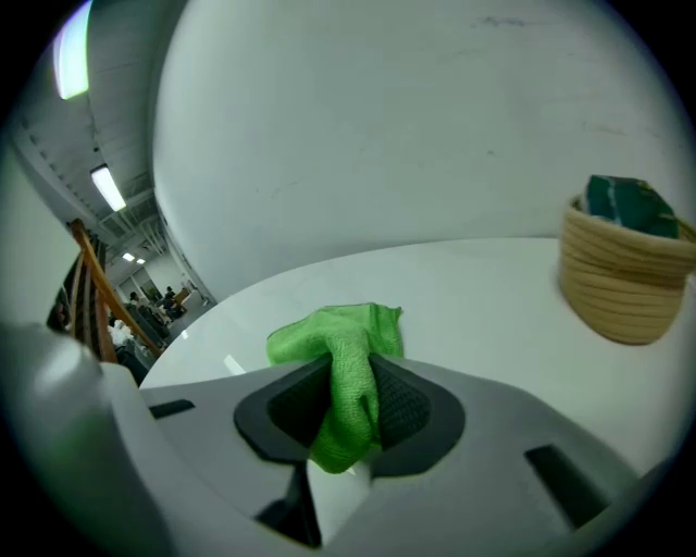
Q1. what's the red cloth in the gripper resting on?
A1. it's green, and it's over a white table

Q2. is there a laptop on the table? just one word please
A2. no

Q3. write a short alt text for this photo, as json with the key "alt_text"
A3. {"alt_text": "a robot gripper holding a green cloth over a white table, with a woven basket to the right"}

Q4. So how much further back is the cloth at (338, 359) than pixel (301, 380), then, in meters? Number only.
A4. 0.03

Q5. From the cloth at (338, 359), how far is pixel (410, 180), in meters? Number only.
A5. 0.26

